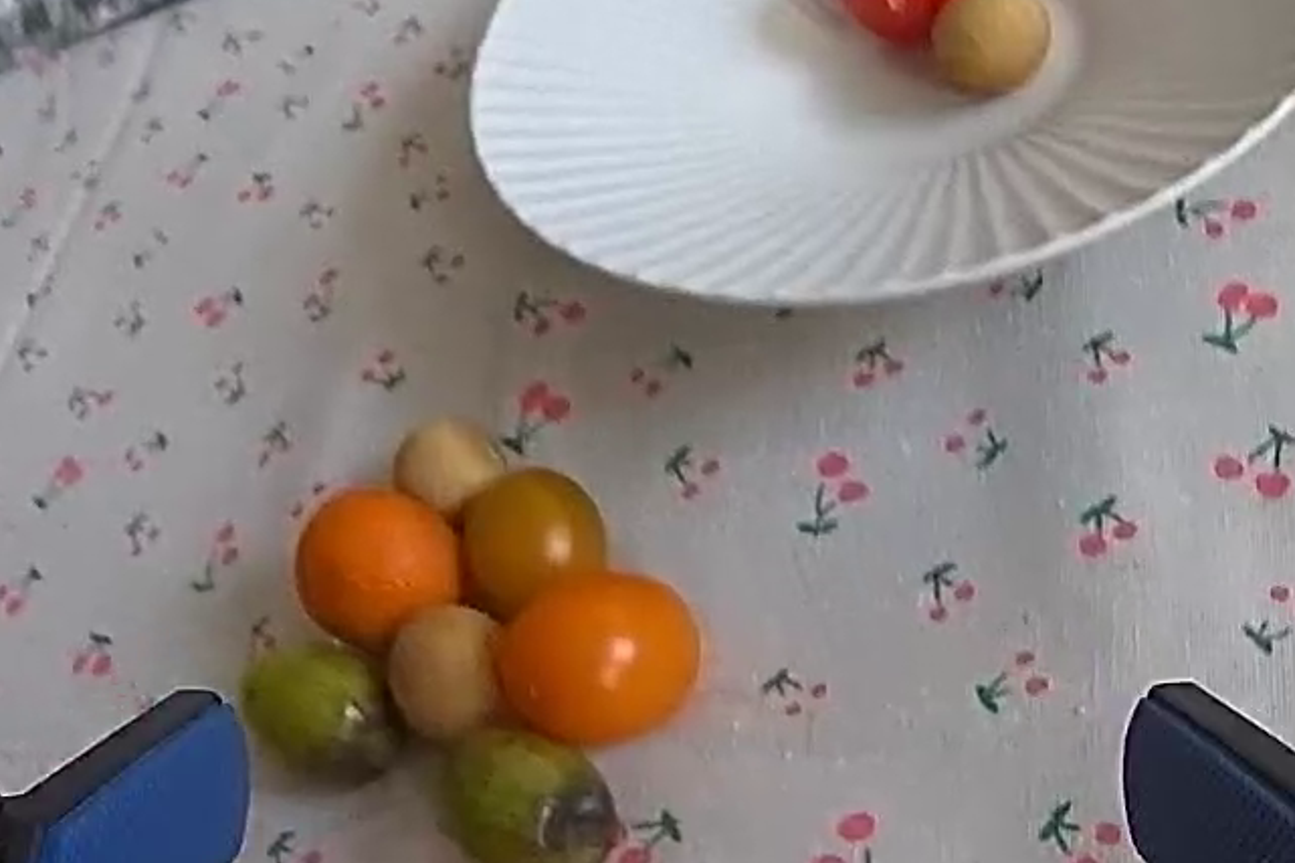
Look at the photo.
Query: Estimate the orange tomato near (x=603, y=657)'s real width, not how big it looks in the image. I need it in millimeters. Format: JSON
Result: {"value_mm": 37}
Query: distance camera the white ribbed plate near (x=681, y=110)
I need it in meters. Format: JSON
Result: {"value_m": 0.366}
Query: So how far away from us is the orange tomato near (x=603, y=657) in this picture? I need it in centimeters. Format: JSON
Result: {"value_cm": 26.3}
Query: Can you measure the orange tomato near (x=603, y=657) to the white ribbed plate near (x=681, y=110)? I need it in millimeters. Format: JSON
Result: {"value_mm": 153}
